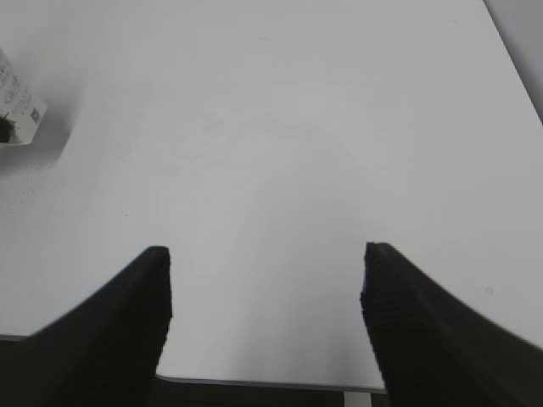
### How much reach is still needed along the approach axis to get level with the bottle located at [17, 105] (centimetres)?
27.1 centimetres

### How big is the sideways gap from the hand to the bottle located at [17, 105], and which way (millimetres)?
216 millimetres to the left

